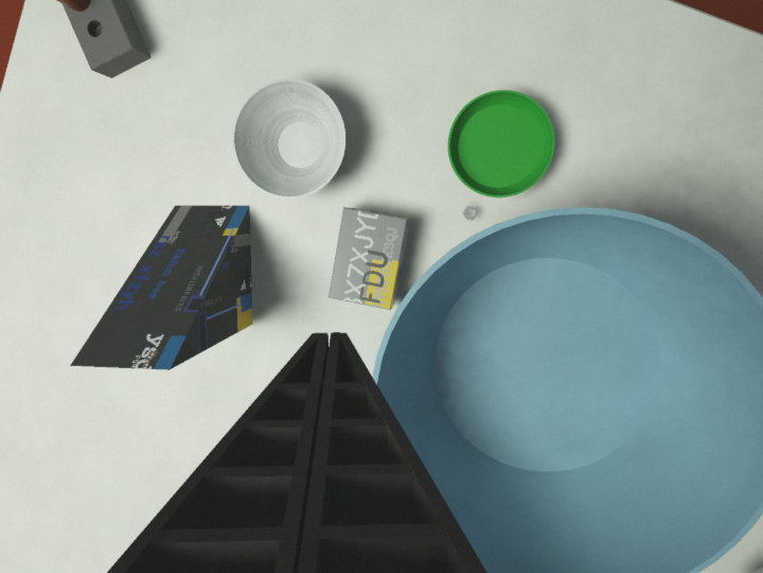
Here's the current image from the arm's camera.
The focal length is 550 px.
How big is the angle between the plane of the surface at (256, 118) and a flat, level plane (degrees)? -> 54 degrees
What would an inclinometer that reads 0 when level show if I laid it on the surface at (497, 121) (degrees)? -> 0 degrees
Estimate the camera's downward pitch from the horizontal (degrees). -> 79 degrees
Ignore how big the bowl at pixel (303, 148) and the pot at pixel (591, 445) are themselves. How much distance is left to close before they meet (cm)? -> 10 centimeters
